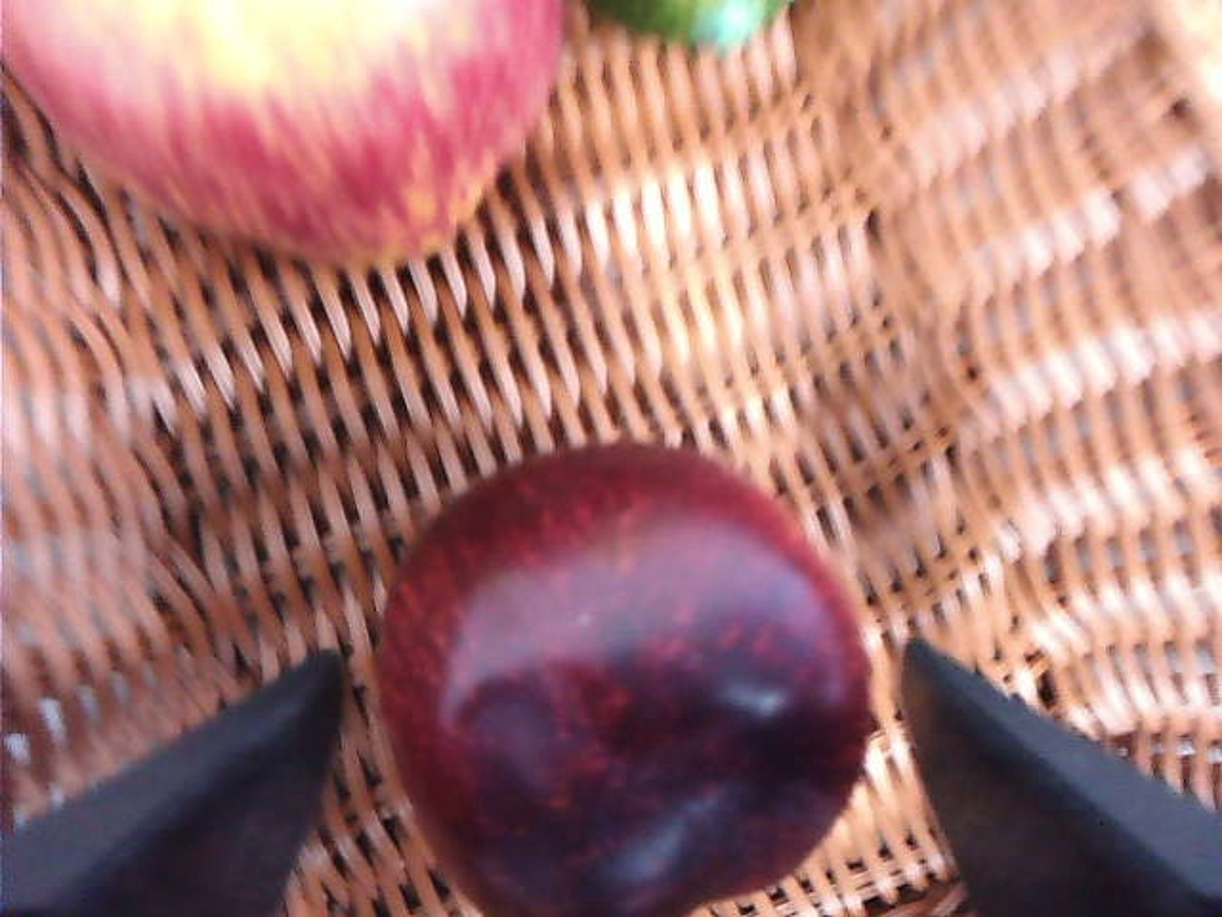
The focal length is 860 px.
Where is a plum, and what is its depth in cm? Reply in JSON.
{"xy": [627, 679], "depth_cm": 9.2}
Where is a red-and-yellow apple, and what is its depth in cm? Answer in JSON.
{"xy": [285, 115], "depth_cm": 9.5}
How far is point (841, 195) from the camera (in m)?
0.16
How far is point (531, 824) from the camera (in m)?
0.09
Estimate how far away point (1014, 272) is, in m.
0.14
